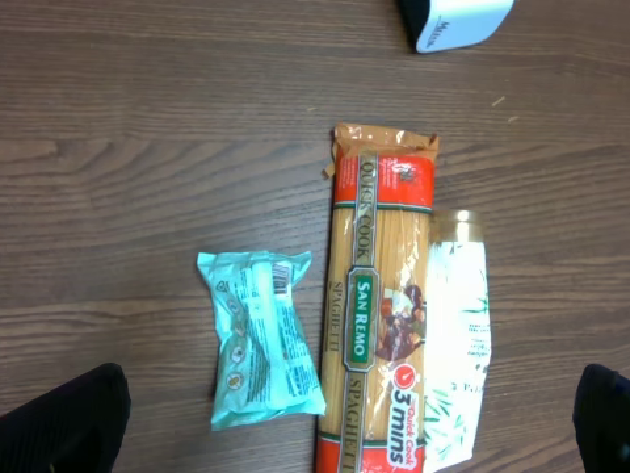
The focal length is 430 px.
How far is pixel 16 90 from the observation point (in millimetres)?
336

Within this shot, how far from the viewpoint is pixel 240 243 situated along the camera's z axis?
35.1cm

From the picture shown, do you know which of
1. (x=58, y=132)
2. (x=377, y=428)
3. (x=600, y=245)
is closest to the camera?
(x=377, y=428)

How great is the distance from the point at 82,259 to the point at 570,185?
45.1cm

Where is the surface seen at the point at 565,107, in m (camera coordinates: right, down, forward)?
(0.266, -0.137, 0.433)

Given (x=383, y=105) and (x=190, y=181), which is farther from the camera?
(x=383, y=105)

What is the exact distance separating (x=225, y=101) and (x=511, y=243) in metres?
0.292

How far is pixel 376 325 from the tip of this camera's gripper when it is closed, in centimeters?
23.5

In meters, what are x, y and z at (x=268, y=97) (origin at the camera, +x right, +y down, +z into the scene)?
(-0.040, -0.120, 0.372)

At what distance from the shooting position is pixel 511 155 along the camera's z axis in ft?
1.350

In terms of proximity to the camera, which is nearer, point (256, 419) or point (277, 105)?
point (256, 419)

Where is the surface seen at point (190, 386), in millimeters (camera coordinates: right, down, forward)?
(-93, 114, 329)

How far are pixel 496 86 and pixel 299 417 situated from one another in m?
0.364

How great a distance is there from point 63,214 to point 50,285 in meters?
0.053

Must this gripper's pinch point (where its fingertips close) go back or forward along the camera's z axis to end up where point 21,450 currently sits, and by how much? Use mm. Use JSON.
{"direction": "back", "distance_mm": 26}

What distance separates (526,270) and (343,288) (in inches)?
7.55

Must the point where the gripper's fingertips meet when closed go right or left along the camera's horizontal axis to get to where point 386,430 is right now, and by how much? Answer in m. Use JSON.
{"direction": "right", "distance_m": 0.047}

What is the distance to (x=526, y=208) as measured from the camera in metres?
0.407

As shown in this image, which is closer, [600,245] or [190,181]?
[190,181]

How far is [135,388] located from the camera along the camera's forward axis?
32.2 cm

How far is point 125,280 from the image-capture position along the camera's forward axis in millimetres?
331

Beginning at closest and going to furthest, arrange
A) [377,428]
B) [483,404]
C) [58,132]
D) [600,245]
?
1. [377,428]
2. [58,132]
3. [483,404]
4. [600,245]

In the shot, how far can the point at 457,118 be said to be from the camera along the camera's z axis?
405 mm

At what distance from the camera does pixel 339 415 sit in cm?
31.9

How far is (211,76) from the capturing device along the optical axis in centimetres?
36.5

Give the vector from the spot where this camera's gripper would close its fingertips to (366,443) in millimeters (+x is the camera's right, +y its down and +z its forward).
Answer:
(32, 117, 212)

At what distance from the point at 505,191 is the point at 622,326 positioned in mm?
186
